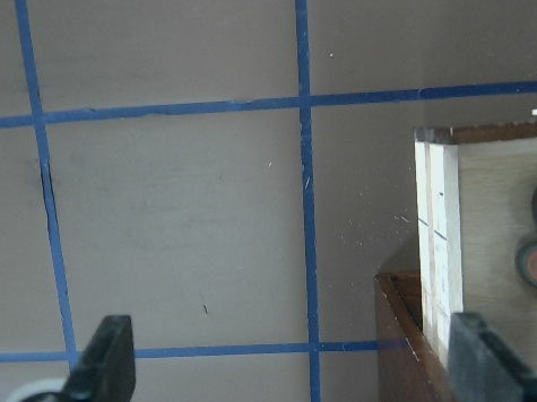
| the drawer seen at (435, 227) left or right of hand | right |
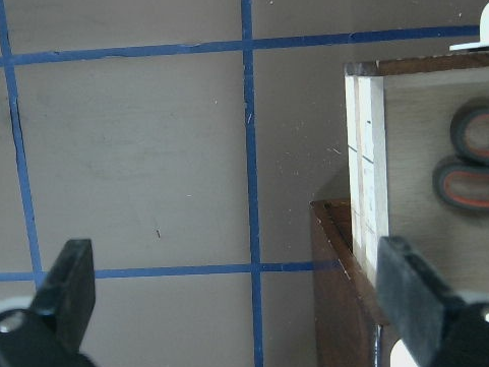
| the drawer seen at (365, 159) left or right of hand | right |
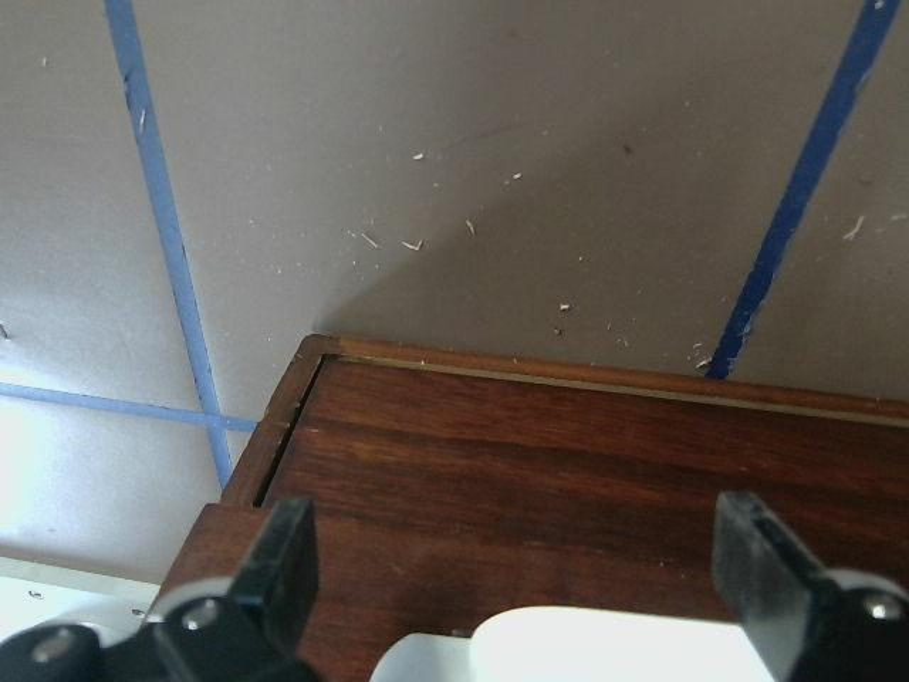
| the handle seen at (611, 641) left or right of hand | right |
